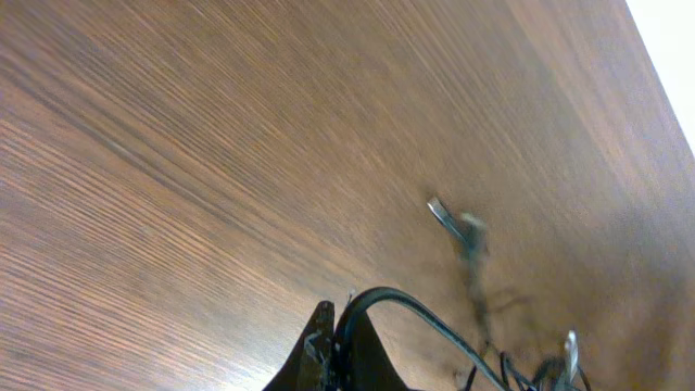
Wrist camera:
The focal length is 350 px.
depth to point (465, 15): 268 mm.
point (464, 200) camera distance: 282 mm.
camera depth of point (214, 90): 187 mm.
